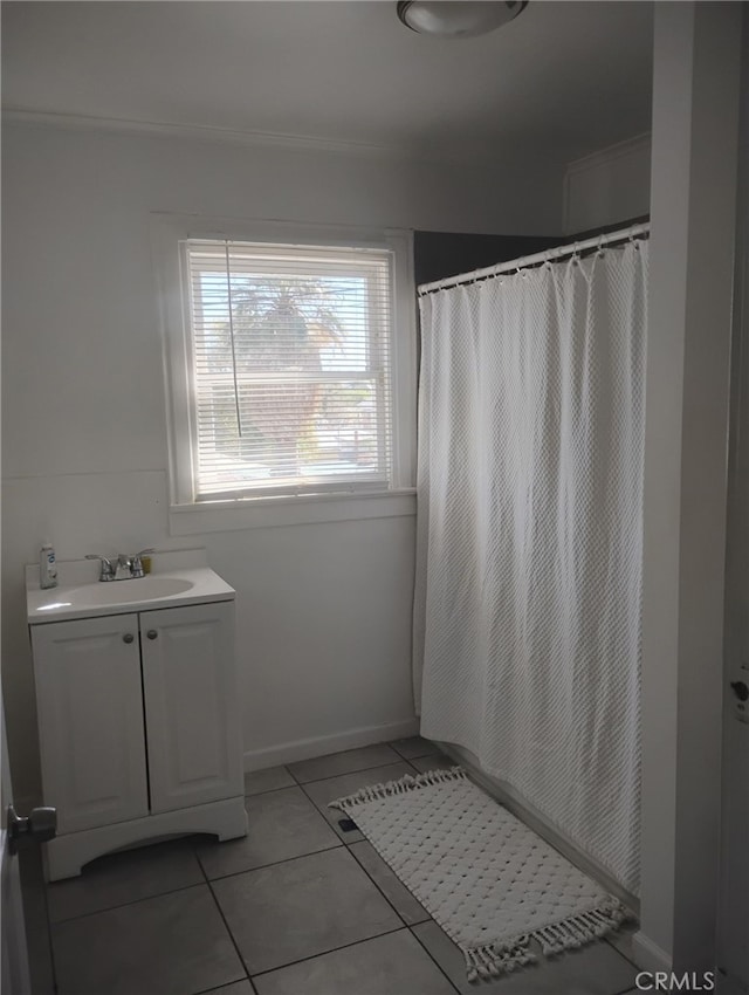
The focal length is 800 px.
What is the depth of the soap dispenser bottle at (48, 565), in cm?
276.2
